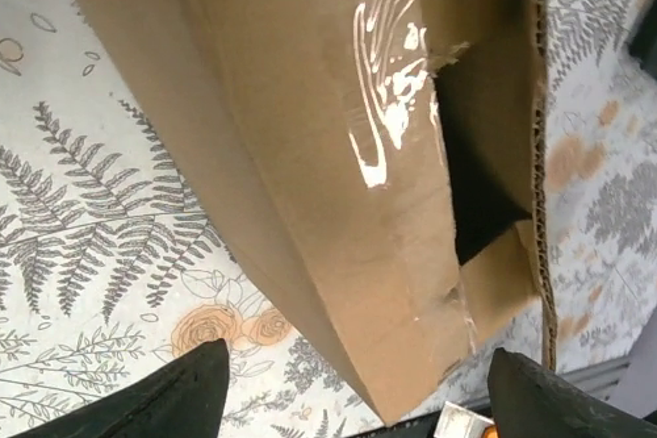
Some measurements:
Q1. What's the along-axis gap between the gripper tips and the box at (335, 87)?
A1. It's 3.3 centimeters.

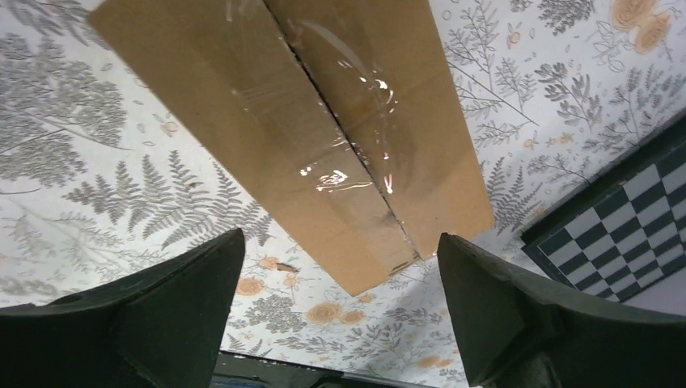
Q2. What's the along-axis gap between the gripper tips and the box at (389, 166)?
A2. It's 2.7 centimeters.

